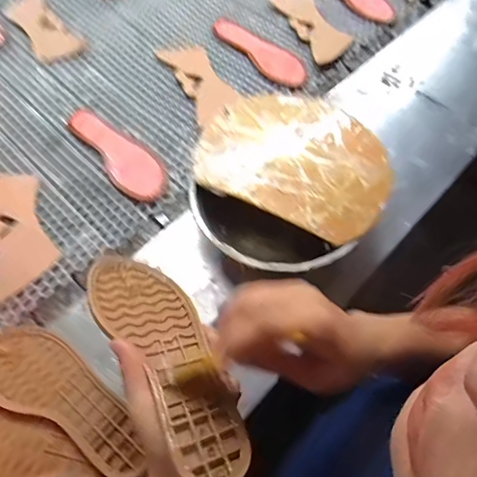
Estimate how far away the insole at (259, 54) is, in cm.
75.1
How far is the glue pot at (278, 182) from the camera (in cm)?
52.7
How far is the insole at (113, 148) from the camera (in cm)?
62.7
